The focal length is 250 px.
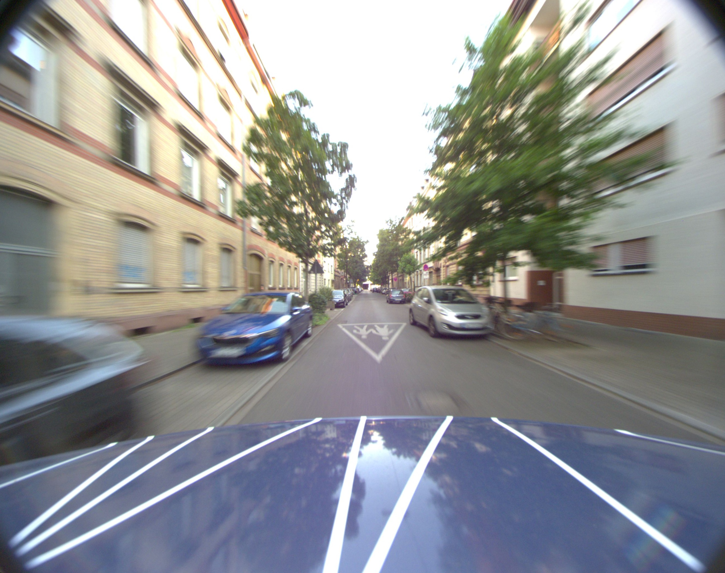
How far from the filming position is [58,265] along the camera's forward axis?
547cm

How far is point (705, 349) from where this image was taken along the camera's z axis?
19.7 feet

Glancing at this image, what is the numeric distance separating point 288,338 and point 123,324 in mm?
4891

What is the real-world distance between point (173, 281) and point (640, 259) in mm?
15009

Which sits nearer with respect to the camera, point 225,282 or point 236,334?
point 236,334

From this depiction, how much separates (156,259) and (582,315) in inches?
600

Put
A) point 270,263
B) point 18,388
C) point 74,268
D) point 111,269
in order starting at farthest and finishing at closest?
point 270,263 > point 111,269 > point 74,268 > point 18,388

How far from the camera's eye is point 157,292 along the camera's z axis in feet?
25.9

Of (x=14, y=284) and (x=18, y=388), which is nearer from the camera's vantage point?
(x=18, y=388)

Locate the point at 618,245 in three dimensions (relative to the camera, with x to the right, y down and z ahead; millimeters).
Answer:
(8455, -1449, 8473)

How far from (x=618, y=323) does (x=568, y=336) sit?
3597 mm

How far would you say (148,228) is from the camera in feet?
25.3

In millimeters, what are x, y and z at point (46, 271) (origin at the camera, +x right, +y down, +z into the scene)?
(-6717, -378, 5389)

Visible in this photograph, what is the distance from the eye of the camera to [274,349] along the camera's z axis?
4815 millimetres

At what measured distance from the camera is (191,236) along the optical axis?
959 centimetres

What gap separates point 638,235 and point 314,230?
1166 centimetres

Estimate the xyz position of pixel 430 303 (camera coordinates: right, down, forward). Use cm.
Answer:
(217, 45, 830)

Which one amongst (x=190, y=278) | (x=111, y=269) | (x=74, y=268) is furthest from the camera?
(x=190, y=278)

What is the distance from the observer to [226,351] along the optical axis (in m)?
4.54

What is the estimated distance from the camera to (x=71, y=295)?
5.65m

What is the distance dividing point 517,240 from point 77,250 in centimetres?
1051

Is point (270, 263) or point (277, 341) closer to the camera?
point (277, 341)

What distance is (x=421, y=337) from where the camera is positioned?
8328 millimetres
